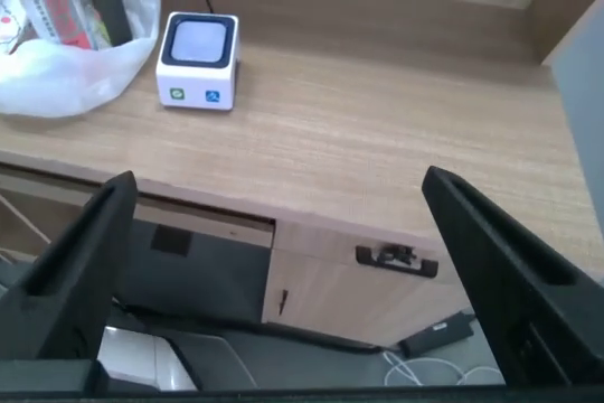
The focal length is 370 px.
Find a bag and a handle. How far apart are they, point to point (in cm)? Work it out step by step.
Bag: pixel (35, 77), depth ≈ 40.9 cm
Handle: pixel (393, 253), depth ≈ 45.1 cm
Gap in the image plane ≈ 46.9 cm
Depth gap = 45.1 − 40.9 = 4.2 cm
Straight-line distance = √(gap in the image plane² + depth gap²) = √(46.9² + 4.2²) = 47.1 cm
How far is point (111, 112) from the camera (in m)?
0.469
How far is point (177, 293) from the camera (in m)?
1.065
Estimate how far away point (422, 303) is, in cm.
62.7
